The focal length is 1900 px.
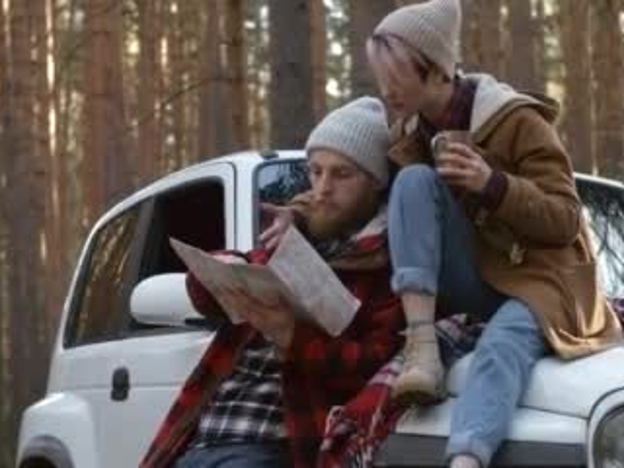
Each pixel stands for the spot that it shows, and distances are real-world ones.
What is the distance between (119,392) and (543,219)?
2.66 metres

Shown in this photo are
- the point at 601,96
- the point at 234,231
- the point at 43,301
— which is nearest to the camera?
the point at 234,231

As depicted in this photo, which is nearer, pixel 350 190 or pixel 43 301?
pixel 350 190

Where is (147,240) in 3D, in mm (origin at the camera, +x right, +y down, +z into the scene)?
(-656, 27, 7540)

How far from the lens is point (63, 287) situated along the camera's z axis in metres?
34.8

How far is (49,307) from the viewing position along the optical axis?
32018 millimetres

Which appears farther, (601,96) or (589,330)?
(601,96)

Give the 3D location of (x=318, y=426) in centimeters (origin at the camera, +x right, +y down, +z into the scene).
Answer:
(2, 52, 517)

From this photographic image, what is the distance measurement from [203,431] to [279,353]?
1.04 feet

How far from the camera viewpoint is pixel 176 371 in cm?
670

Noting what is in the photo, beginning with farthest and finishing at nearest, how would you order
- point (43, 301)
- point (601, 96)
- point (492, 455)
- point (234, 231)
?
point (43, 301)
point (601, 96)
point (234, 231)
point (492, 455)

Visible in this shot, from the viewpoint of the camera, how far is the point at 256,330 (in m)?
5.39

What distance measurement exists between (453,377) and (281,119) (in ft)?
28.6

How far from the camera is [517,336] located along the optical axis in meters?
4.91

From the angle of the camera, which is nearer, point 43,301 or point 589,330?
point 589,330

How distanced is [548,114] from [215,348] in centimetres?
117

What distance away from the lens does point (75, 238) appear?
49.6 meters

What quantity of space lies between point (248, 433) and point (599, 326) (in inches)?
39.8

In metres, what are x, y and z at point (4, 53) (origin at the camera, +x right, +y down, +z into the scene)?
(-4.98, -2.92, 30.66)

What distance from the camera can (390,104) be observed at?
17.8ft

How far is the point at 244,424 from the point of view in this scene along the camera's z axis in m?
5.30

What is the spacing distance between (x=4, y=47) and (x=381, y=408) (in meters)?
26.8

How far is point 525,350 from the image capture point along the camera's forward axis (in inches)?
192
